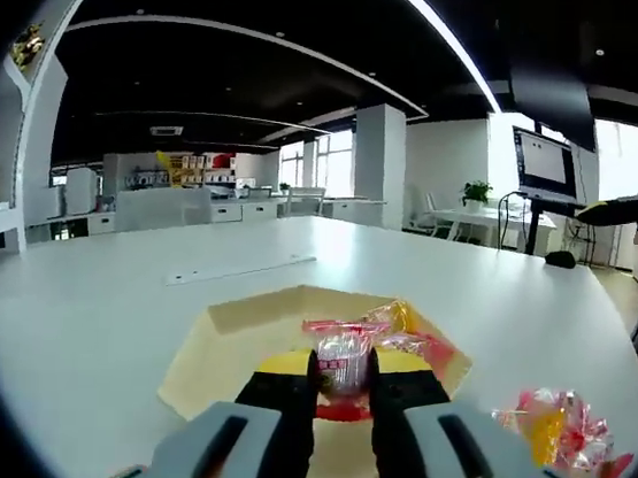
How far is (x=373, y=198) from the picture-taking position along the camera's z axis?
402.3 centimetres

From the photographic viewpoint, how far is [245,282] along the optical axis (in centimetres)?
36.0

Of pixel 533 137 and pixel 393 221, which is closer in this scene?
pixel 533 137

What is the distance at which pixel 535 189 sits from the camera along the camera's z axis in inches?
21.16

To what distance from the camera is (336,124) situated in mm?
5221

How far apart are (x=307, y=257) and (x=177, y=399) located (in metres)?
0.402

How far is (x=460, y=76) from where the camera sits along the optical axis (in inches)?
99.05

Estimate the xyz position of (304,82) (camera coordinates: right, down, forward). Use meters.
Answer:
(-0.299, -2.513, 3.315)

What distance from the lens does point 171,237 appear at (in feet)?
2.193

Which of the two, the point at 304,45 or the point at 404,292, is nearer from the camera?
the point at 404,292

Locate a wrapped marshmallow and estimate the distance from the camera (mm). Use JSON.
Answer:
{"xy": [340, 363], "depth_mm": 96}

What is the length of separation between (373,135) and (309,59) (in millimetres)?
1800

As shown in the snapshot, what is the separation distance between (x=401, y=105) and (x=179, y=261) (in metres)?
4.568

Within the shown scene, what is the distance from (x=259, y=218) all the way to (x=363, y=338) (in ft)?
7.886

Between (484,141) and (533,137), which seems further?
(484,141)

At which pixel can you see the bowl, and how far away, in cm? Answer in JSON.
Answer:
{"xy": [227, 346], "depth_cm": 18.8}

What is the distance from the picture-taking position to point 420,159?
445.4 centimetres

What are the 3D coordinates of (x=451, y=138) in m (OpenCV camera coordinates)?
(2.555, -1.965, 3.927)

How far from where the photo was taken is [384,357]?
88mm
